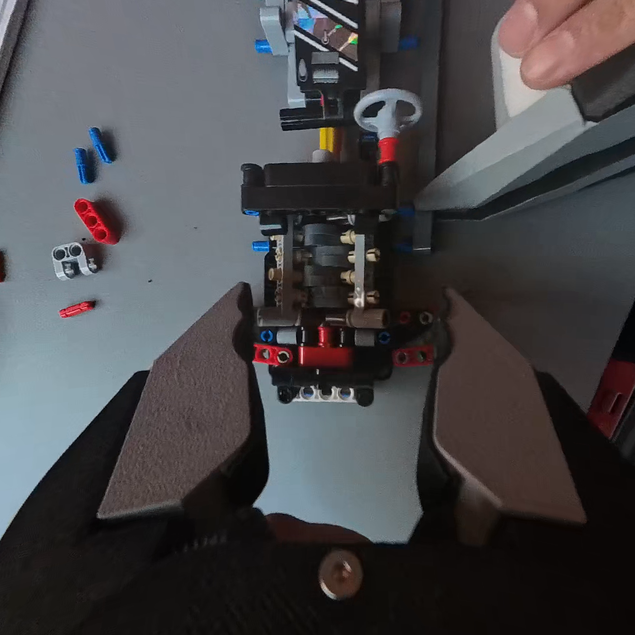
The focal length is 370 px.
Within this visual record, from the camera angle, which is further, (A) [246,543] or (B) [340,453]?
(B) [340,453]

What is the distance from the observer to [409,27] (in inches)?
6.58

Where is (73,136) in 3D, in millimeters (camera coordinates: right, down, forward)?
(-118, -88, 190)

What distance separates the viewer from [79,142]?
190 millimetres

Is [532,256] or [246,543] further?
[532,256]

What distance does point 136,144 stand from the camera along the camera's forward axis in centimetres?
18.6

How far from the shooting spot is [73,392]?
0.192 meters

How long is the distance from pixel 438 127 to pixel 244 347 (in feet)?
0.447

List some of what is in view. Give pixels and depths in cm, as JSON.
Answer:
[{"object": "brick-built car chassis", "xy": [324, 252], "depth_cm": 14.2}]

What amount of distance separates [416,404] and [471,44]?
6.63 inches

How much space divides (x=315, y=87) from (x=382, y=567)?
0.142 meters

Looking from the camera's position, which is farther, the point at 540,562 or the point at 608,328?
the point at 608,328

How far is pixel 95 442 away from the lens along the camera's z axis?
0.076 m

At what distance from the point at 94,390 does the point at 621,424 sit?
0.938 ft

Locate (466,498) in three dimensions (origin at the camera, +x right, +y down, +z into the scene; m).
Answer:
(0.027, 0.033, 0.064)

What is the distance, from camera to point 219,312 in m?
0.114

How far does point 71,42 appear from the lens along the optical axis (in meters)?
0.190

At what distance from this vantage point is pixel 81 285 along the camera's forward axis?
19.1 cm
